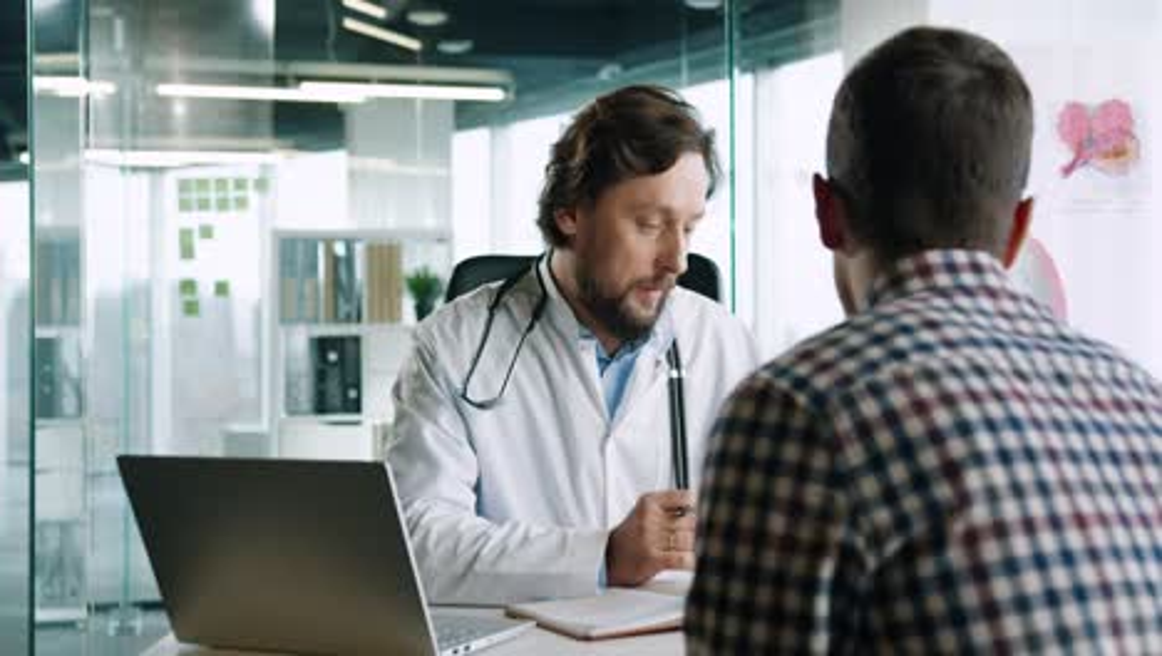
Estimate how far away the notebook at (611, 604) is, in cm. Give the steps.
Edges: (506, 613), (691, 582)
Actual span ≈ 21.1 cm
Span in pixels = √((691 − 506)² + (613 − 582)²) = 188 px
Focal length ≈ 1650 px
Depth = focal length × actual span ÷ span in pixels = 1650 × 21.1 ÷ 188 = 185.2 cm
